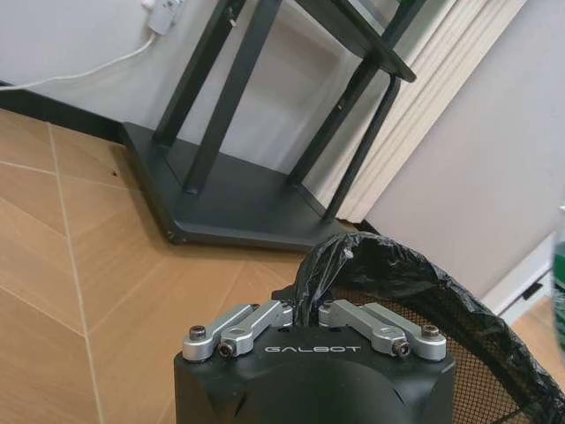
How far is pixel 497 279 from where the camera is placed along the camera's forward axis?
1230mm

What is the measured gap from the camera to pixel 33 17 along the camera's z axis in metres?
0.718

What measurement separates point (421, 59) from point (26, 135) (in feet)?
3.789

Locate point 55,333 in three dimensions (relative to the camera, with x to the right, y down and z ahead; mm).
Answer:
(-295, 149, 445)

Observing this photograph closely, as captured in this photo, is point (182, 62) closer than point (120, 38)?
No

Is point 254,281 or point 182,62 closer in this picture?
point 254,281

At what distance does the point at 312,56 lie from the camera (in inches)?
43.94

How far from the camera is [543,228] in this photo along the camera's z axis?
3.795 ft

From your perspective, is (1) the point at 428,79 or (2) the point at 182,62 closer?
(2) the point at 182,62

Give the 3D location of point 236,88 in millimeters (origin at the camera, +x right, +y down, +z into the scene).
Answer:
(-99, -267, 717)

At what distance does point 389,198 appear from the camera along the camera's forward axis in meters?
1.556

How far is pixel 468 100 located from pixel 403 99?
332mm

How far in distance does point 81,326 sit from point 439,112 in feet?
4.615

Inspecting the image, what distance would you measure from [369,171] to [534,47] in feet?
2.356

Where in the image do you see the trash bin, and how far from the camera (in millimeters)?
(482,369), 251 millimeters

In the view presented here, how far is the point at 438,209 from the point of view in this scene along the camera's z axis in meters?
1.407

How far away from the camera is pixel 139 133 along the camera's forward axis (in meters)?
0.871

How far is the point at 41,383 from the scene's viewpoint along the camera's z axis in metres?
0.391
